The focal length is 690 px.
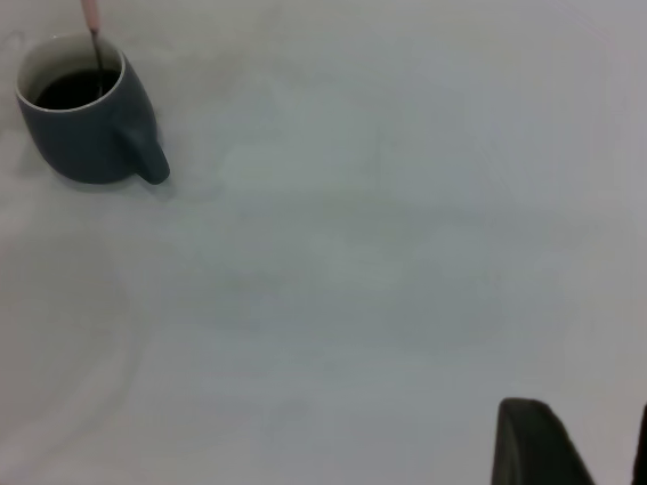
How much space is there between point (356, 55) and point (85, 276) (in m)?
0.32

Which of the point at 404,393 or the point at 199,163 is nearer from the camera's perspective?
the point at 404,393

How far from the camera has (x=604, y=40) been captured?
66.3 centimetres

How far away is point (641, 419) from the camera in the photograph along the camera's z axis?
1.575ft

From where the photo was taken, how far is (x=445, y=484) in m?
0.46

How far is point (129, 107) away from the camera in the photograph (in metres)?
0.52

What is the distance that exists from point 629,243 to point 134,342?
38.8 centimetres

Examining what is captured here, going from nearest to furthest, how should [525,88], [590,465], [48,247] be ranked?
[590,465], [48,247], [525,88]

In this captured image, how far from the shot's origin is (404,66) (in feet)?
2.12

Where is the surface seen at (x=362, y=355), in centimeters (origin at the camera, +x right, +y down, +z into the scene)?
(2.8, 8.2, 50.2)

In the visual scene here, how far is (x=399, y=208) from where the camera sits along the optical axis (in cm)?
56.7

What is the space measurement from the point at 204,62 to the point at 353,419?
35.9cm

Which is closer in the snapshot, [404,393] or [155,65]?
[404,393]

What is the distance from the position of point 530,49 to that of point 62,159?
427 mm

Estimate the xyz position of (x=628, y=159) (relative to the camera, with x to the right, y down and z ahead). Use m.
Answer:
(0.256, -0.070, 0.593)

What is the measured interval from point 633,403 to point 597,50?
13.33 inches

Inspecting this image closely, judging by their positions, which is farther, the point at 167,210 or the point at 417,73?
the point at 417,73

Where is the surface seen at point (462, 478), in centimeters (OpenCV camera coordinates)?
(9.2, 15.6, 45.9)

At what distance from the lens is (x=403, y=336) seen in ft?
1.67

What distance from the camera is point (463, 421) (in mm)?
478

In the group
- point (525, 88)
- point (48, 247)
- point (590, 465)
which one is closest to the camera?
point (590, 465)

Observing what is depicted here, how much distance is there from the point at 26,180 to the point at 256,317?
0.23m

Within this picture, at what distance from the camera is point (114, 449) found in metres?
0.47
